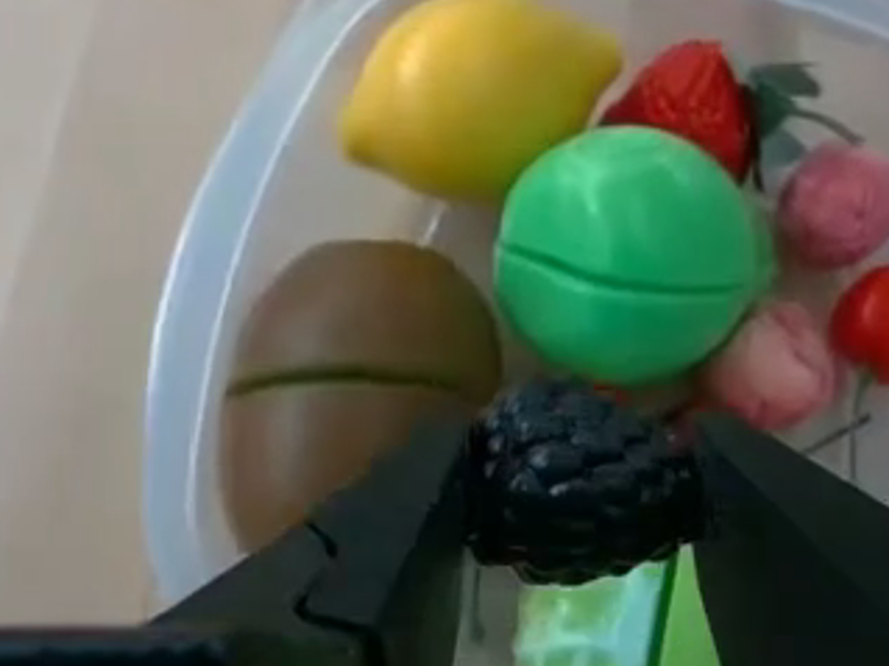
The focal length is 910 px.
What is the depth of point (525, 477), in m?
0.095
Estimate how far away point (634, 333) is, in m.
0.163
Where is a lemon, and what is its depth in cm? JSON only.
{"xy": [489, 68], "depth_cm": 18.4}
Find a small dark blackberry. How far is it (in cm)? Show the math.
Pixel: (589, 489)
Edge pixels: (585, 385), (585, 581)
Apparent size = 581 - 385 = 196 px
Physical size: about 2.2 cm
Depth = focal length * physical size / apparent size = 910 * 2.2 / 196 = 10.2 cm
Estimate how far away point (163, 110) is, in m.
0.223
